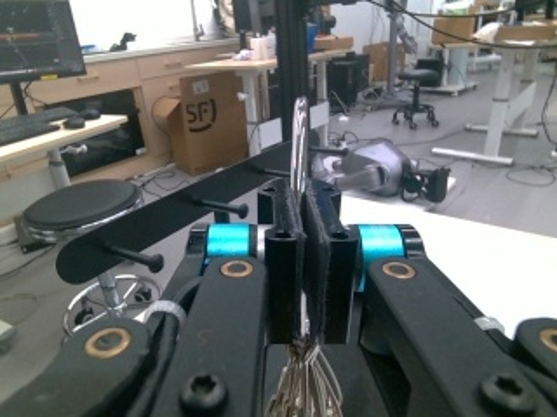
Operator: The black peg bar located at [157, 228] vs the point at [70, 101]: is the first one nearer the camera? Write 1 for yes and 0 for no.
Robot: 1
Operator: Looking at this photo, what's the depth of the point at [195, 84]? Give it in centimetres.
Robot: 236.5 cm
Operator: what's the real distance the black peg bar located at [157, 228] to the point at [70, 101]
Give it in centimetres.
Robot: 238.1 cm
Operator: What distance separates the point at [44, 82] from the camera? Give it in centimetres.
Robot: 204.6 cm
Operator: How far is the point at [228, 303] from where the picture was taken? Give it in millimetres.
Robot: 63 mm
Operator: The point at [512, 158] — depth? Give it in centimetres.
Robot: 241.7 cm
